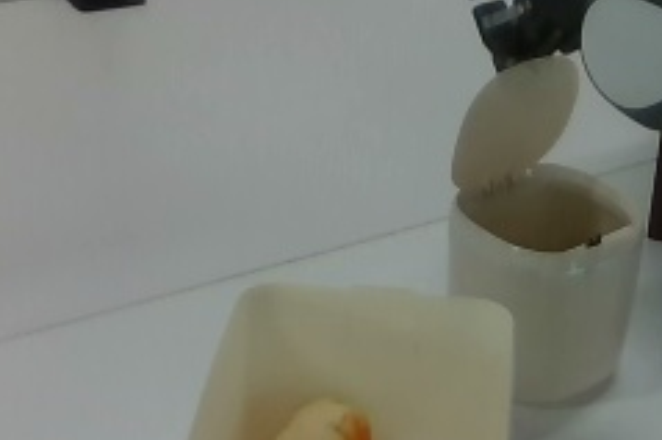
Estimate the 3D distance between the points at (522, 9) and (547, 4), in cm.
2.8
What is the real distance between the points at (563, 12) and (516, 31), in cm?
9.2
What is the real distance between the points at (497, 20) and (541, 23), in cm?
3.2
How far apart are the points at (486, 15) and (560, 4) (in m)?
0.061
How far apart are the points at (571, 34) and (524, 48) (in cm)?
3.6
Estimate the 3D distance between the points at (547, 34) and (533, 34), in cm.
1.8
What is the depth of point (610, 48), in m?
0.925
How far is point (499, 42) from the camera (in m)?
1.154
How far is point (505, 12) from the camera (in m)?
1.135
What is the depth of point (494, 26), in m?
1.137
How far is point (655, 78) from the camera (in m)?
0.916
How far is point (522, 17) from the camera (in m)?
1.131
